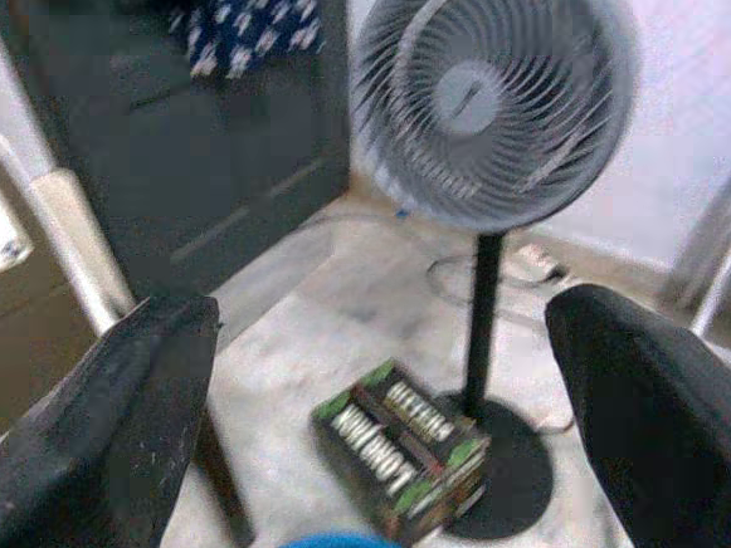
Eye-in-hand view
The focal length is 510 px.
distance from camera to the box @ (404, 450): 76.0 cm
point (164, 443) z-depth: 7.5 cm
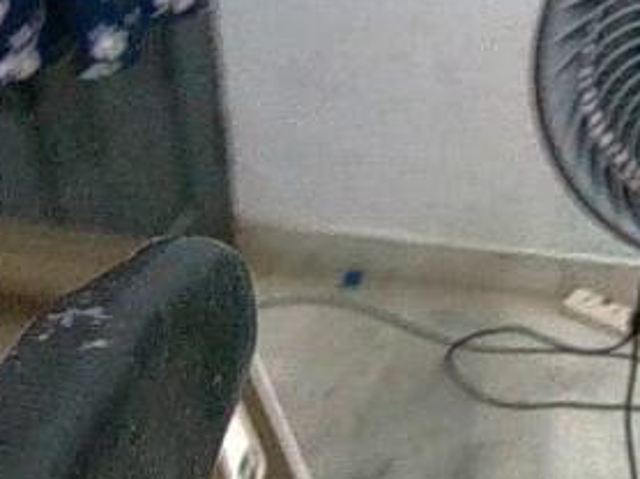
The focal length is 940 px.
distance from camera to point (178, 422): 8.4 cm
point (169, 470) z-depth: 8.2 cm
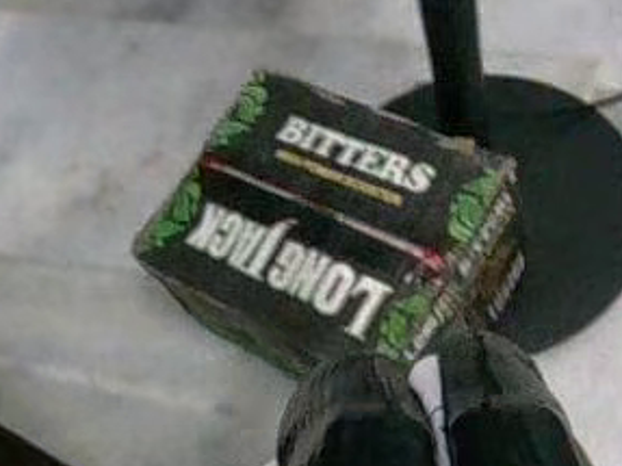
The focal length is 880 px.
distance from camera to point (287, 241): 62.3 cm
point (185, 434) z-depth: 71.9 cm
